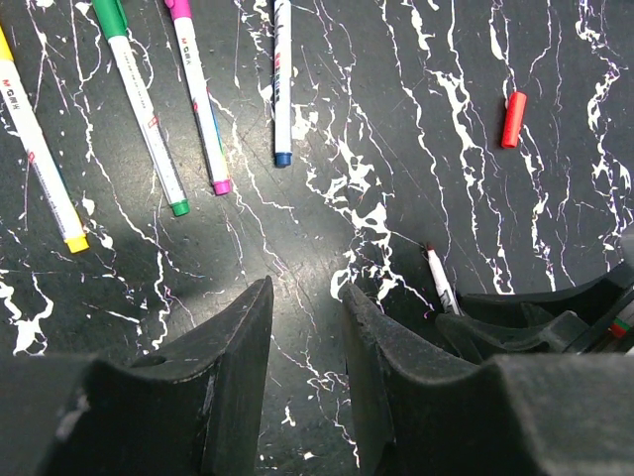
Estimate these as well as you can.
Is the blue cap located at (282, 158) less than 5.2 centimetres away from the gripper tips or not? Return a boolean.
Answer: False
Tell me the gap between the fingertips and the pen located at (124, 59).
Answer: 16.1 centimetres.
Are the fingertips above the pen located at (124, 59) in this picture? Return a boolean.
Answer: False.
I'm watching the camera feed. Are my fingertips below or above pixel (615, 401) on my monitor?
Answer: Above.
